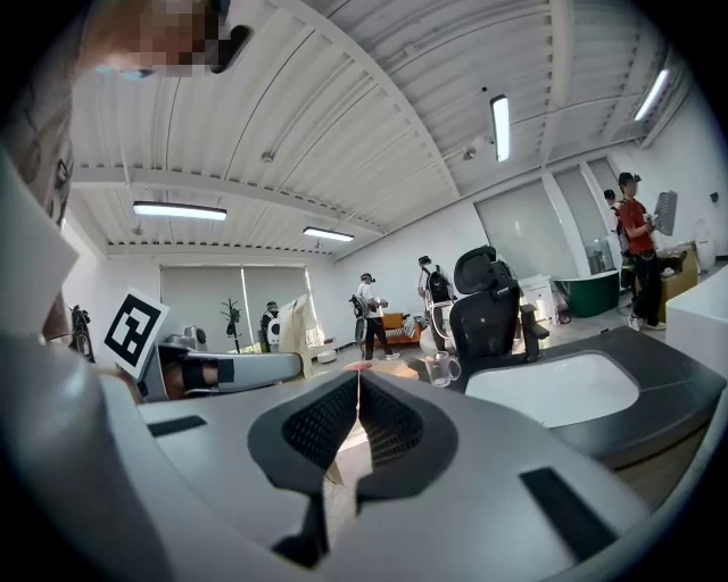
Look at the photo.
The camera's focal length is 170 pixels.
How far off is the spot at (388,151) from whoever took this picture, in m? Answer in JSON. Answer: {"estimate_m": 1.9}
From the spot at (222,389), how far is the spot at (420,152), in m? Answer in JSON. Answer: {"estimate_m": 2.8}
depth from camera for the spot at (222,389)
(in m) Answer in JSON. Answer: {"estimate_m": 0.1}
How much distance separates the camera from the spot at (214,287), in m? Answer in JSON. Answer: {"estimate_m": 3.0}
